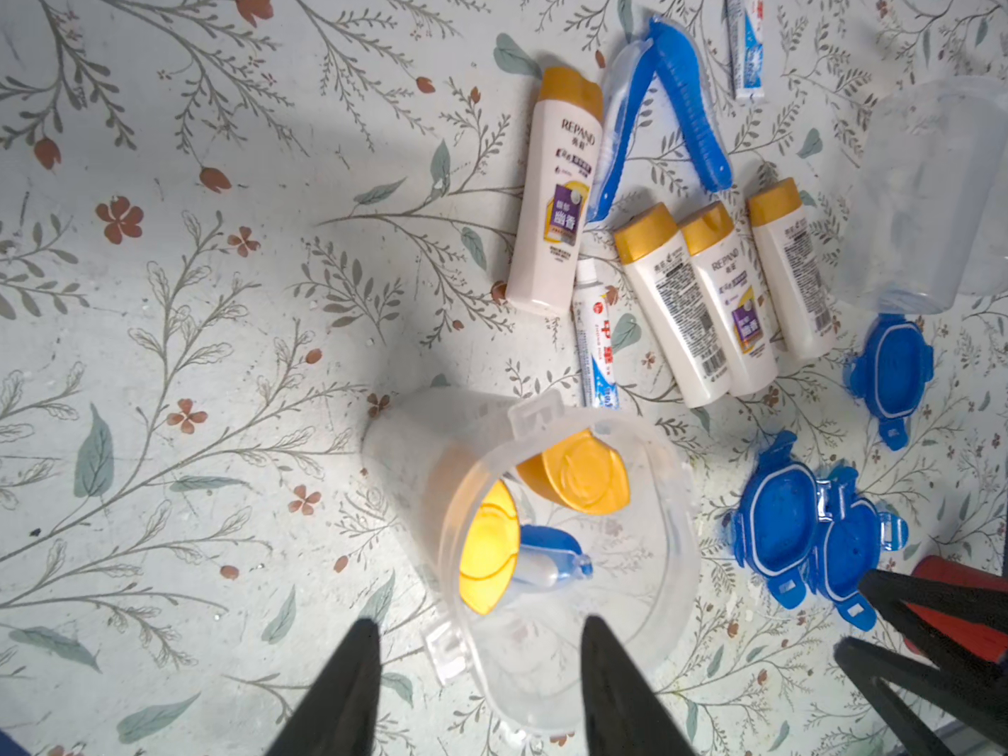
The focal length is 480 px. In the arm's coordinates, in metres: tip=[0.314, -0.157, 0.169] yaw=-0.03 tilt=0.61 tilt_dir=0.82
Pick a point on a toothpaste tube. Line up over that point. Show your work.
Toothpaste tube: pixel (741, 47)
Where the gripper would land: (343, 474)
Error right in the picture ~ 0.257 m
Error up in the picture ~ 0.245 m
Picture right, in the arm's axes = (cos(yaw), sin(yaw)) = (cos(-0.03), sin(-0.03)) = (1.000, -0.030)
Picture up, in the arm's axes = (-sin(yaw), cos(yaw)) = (0.030, 1.000)
Move = error right * picture right + error up * picture up = 0.257 * (1.000, -0.030) + 0.245 * (0.030, 1.000) = (0.264, 0.237) m
New position = tip + move = (0.314, -0.157) + (0.264, 0.237) = (0.578, 0.080) m
Distance to move = sqrt(0.264**2 + 0.237**2) = 0.355 m
Lined up to begin with (within 0.02 m)? 0.355 >= 0.02, so no
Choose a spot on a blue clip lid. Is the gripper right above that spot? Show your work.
Blue clip lid: pixel (774, 523)
Where the gripper would land: (343, 474)
Error right in the picture ~ 0.323 m
Error up in the picture ~ -0.066 m
Picture right, in the arm's axes = (cos(yaw), sin(yaw)) = (cos(-0.03), sin(-0.03)) = (1.000, -0.030)
Picture up, in the arm's axes = (-sin(yaw), cos(yaw)) = (0.030, 1.000)
Move = error right * picture right + error up * picture up = 0.323 * (1.000, -0.030) + (-0.066) * (0.030, 1.000) = (0.321, -0.076) m
New position = tip + move = (0.314, -0.157) + (0.321, -0.076) = (0.635, -0.233) m
Distance to move = sqrt(0.321**2 + (-0.076)**2) = 0.330 m
Lined up (within 0.02 m)? 0.330 >= 0.02, so no
